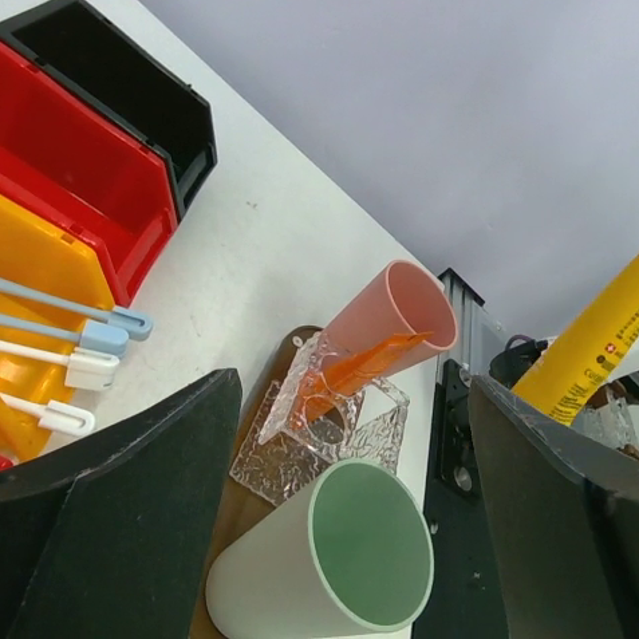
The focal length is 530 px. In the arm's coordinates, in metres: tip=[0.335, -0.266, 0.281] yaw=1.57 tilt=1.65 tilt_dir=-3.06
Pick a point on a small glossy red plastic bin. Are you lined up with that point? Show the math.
Small glossy red plastic bin: pixel (19, 133)
Where the gripper would land, going straight down: (45, 602)
Error right in the picture ≈ -0.163 m
Error up in the picture ≈ 0.293 m
Picture right, in the arm's axes = (cos(yaw), sin(yaw)) = (cos(1.57), sin(1.57)) = (0.001, 1.000)
Picture up, in the arm's axes = (-sin(yaw), cos(yaw)) = (-1.000, 0.001)
Move = error right × picture right + error up × picture up = -0.163 × (0.001, 1.000) + 0.293 × (-1.000, 0.001) = (-0.293, -0.163) m
Goal = tip + move = (0.335, -0.266) + (-0.293, -0.163) = (0.042, -0.429) m
Distance to move = √((-0.293)² + (-0.163)²) = 0.335 m
Lined up (within 0.02 m)? 0.335 ≥ 0.02, so no
